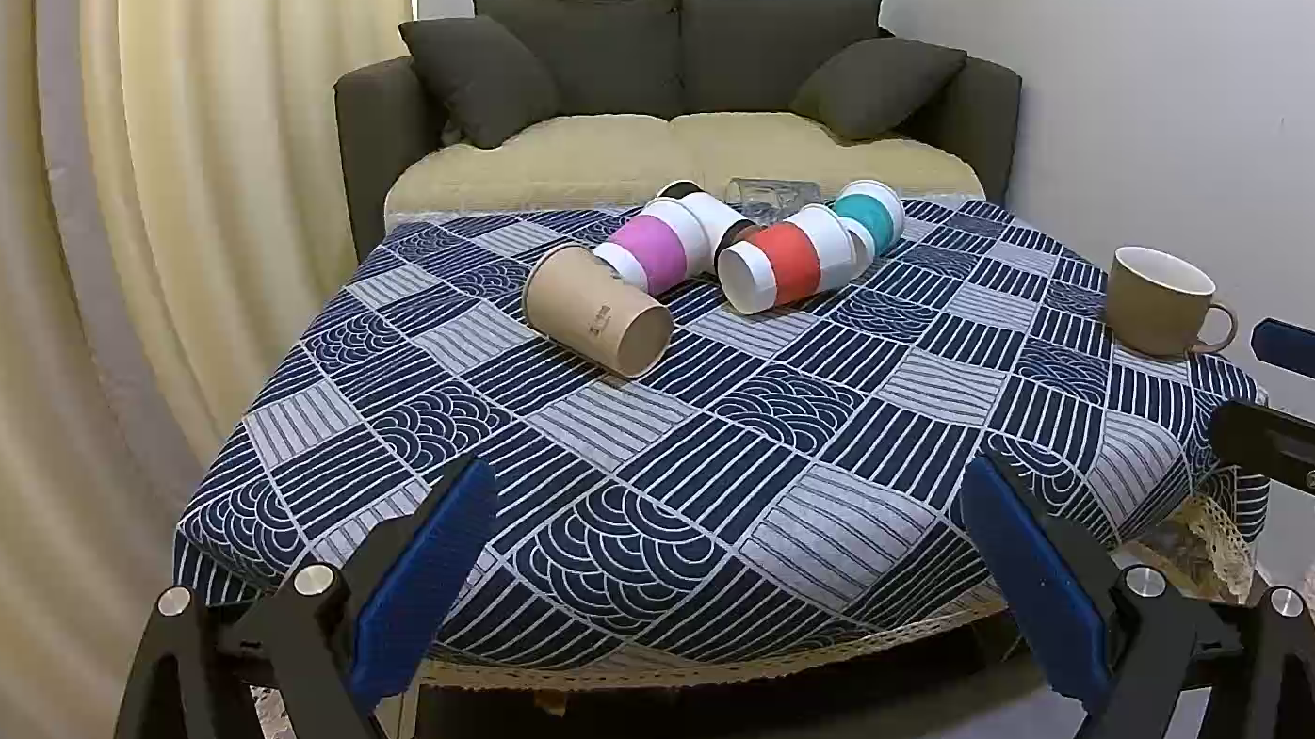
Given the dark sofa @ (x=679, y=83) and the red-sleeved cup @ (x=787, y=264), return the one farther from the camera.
My answer is the dark sofa.
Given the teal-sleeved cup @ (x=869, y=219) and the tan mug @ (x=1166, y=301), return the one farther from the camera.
My answer is the teal-sleeved cup.
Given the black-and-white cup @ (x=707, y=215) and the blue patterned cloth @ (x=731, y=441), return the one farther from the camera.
My answer is the black-and-white cup.
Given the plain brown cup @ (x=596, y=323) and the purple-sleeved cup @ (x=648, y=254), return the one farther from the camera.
My answer is the purple-sleeved cup.
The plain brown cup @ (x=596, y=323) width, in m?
Probably around 0.056 m.
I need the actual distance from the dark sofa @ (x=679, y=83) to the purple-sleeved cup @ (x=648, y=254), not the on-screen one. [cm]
About 110.6 cm, straight-line.
